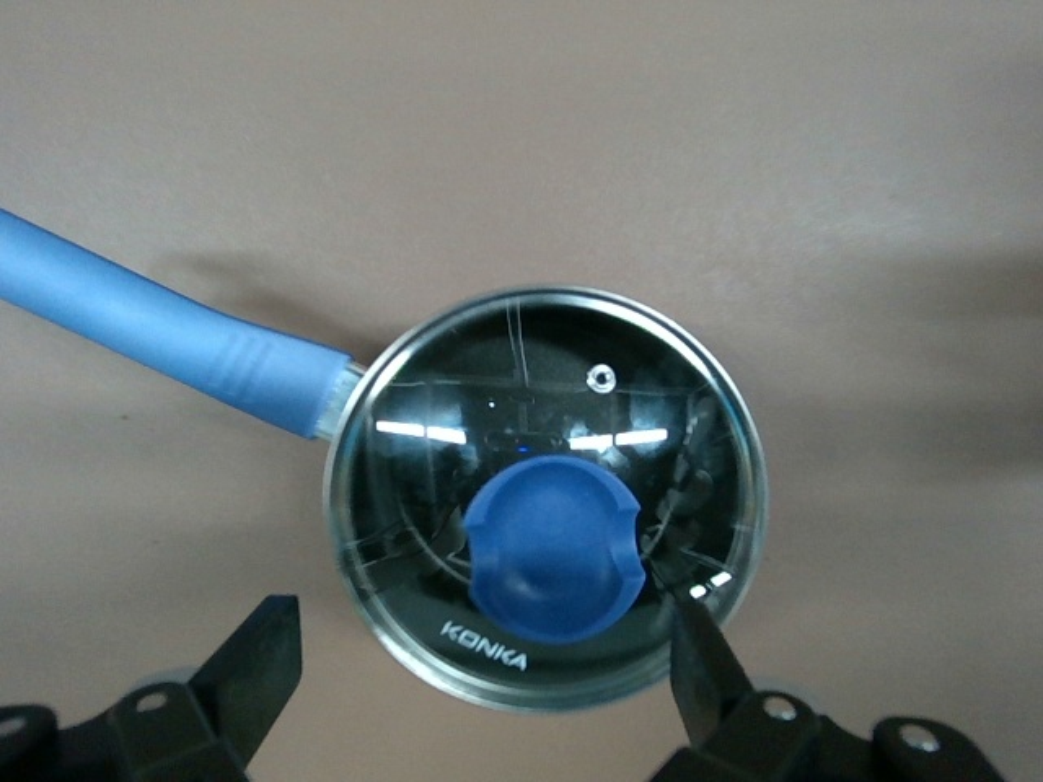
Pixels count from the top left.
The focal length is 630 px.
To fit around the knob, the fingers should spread 53 mm.
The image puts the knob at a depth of 200 mm.
